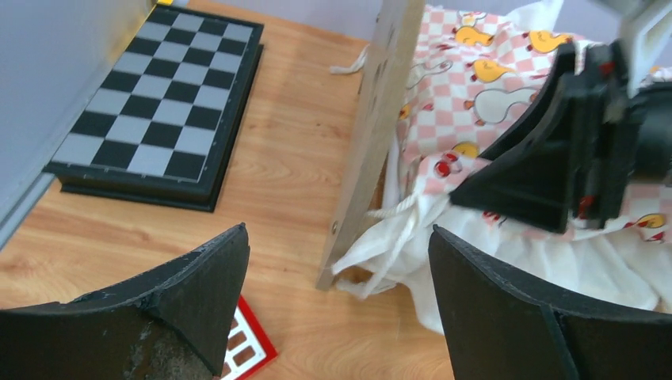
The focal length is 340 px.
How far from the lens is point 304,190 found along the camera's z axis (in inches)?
16.50

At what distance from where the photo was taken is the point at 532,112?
0.23 m

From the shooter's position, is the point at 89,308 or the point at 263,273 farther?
the point at 263,273

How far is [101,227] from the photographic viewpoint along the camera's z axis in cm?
34.7

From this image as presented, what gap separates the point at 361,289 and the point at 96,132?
0.33 meters

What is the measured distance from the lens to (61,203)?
1.157 feet

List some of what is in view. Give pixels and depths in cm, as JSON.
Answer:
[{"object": "pink checkered cushion", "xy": [467, 87], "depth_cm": 32.0}, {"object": "white ruffle", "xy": [570, 269], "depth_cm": 24.6}, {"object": "pet bed", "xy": [445, 115], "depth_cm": 30.5}, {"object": "checkerboard", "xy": [158, 103], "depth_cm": 40.1}, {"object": "bench", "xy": [302, 119], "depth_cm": 48.4}]

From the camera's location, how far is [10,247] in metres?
0.32

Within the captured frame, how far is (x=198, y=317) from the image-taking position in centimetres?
9.4

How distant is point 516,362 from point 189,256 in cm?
9.2

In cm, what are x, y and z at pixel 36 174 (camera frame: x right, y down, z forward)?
(-34.0, -2.1, 37.6)

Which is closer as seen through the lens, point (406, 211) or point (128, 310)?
point (128, 310)

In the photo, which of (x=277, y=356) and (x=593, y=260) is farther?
(x=277, y=356)

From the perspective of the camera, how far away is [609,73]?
6.86 inches

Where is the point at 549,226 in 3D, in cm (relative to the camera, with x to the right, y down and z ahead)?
(13.6, 2.1, 22.2)

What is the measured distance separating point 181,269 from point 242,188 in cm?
32.2

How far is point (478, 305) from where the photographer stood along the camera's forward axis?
0.314 feet

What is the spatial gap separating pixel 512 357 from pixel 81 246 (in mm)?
392
